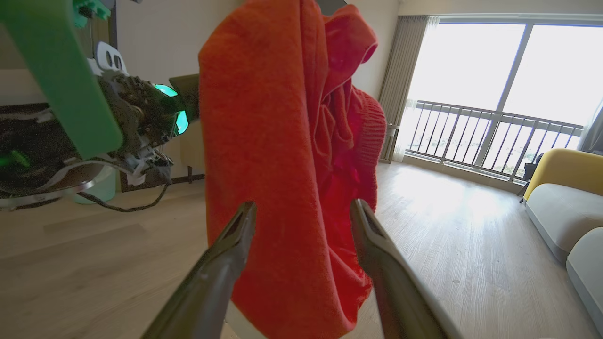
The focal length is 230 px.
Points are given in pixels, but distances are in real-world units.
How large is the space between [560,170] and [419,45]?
2.12 meters

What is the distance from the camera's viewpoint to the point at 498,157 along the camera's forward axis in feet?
9.40

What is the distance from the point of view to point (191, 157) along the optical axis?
143.4 cm

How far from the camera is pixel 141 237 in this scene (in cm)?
97.7

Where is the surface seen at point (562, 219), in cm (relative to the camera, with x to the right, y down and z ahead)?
(152.4, 29.5, 129.5)

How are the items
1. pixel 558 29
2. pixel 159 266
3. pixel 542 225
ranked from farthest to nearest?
pixel 558 29
pixel 542 225
pixel 159 266

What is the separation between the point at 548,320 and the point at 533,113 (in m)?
2.81

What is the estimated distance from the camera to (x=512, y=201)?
2.27 meters

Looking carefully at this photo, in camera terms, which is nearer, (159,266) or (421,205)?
(159,266)

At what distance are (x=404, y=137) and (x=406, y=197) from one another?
162.8 cm

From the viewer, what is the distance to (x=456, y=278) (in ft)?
3.33

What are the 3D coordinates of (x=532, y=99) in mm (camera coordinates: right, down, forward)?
(2713, -817, 2635)

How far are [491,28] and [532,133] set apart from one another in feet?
4.57

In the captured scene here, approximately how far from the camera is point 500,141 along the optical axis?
112.10 inches

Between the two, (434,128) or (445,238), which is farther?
(434,128)

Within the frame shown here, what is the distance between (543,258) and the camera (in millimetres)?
1278

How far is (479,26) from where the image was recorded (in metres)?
2.88

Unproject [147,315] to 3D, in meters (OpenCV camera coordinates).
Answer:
(-0.440, 0.418, 0.652)

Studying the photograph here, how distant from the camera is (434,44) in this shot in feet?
10.47

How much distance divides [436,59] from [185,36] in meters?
3.24

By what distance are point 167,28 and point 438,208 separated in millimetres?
2181

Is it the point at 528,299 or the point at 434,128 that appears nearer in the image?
the point at 528,299

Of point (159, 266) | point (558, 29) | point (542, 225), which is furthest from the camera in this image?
point (558, 29)
